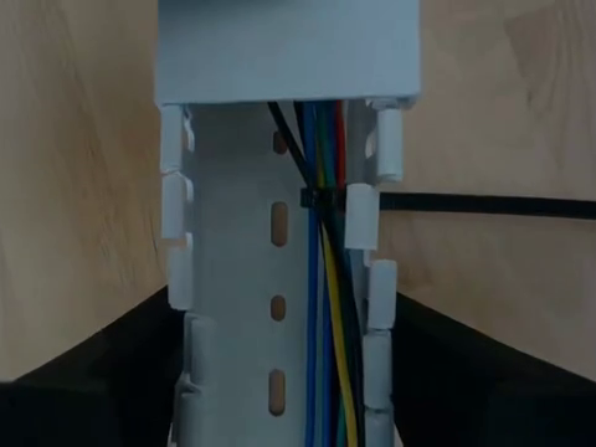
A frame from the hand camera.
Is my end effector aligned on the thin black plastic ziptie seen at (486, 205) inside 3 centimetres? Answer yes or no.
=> No
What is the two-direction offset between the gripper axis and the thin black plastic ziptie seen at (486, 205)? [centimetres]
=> It's 6.5 centimetres right and 2.0 centimetres up.
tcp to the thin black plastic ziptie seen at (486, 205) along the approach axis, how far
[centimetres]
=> About 2.0 centimetres, forward only.
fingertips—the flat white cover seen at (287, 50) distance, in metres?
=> approx 0.062 metres
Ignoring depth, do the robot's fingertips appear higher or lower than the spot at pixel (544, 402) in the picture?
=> In the picture, the robot's fingertips appear higher than the spot at pixel (544, 402).
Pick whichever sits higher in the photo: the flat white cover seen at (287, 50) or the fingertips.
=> The flat white cover seen at (287, 50) is higher in the photo.
